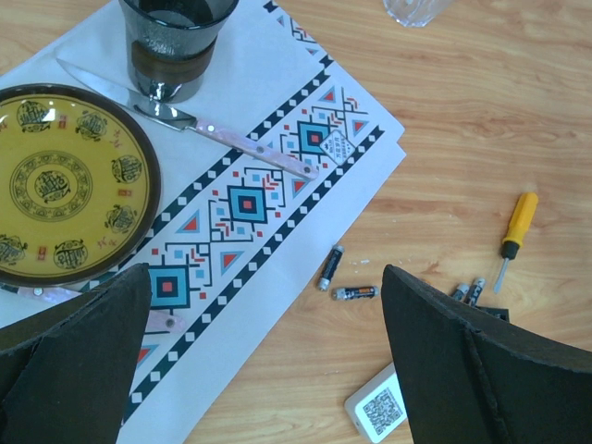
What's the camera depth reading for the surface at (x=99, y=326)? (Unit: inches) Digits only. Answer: 3.9
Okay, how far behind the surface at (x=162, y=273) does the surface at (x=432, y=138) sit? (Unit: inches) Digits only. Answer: 5.3
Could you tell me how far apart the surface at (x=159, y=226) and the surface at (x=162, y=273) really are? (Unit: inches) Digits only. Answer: 1.5
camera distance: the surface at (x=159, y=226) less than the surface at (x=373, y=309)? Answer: Yes.
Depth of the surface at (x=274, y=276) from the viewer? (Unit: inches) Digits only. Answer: 13.0
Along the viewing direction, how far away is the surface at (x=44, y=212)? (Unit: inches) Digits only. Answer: 10.8
